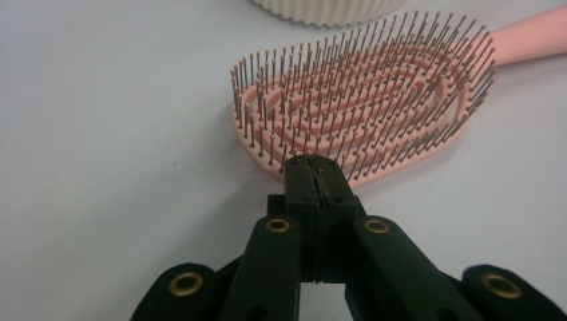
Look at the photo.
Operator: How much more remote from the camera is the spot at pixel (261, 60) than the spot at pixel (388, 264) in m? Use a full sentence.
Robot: The spot at pixel (261, 60) is more remote from the camera than the spot at pixel (388, 264) by 0.112 m.
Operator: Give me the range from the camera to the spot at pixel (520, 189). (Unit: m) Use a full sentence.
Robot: The image puts the spot at pixel (520, 189) at a depth of 0.142 m.
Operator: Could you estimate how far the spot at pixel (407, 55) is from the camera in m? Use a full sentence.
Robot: In this image, the depth of the spot at pixel (407, 55) is roughly 0.163 m.
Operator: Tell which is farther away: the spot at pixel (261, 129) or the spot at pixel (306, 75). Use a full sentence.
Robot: Comparing how far the spot at pixel (261, 129) and the spot at pixel (306, 75) are from the camera, the farther is the spot at pixel (306, 75).
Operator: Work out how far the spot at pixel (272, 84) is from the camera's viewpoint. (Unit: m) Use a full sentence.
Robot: The image puts the spot at pixel (272, 84) at a depth of 0.142 m.
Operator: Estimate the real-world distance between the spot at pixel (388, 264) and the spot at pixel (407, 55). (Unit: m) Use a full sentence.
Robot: The straight-line distance between the spot at pixel (388, 264) and the spot at pixel (407, 55) is 0.141 m.
